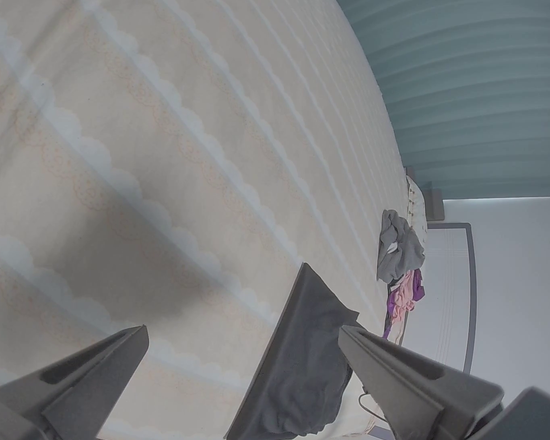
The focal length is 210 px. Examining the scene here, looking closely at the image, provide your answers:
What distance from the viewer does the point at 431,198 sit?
1.56 m

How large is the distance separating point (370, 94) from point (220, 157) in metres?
0.84

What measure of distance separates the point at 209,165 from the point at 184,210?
0.04m

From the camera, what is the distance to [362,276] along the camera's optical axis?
46.0 centimetres

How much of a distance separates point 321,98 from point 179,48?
0.27m

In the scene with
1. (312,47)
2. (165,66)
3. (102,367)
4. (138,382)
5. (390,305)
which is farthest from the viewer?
(390,305)

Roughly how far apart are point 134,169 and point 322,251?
0.26m

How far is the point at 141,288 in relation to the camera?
117 millimetres

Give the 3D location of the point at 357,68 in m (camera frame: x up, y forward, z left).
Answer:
(0.547, 0.653, -0.316)

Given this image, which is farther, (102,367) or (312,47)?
(312,47)

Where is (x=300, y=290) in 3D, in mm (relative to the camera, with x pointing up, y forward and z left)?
(-85, 248, -32)

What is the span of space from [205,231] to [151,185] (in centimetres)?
5.6

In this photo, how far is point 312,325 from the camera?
0.847 ft

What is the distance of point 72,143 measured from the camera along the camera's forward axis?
0.283 ft

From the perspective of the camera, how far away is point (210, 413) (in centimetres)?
14.6

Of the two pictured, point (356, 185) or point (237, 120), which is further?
point (356, 185)

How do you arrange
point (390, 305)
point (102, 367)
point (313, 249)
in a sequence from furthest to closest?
point (390, 305) → point (313, 249) → point (102, 367)

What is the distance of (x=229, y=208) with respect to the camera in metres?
0.18

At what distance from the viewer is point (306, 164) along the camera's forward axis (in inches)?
11.28

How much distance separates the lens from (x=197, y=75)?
0.518 ft

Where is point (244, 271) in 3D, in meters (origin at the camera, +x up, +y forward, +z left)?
(-0.049, 0.192, 0.028)

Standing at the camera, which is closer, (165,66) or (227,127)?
(165,66)

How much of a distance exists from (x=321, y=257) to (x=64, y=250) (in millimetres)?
296
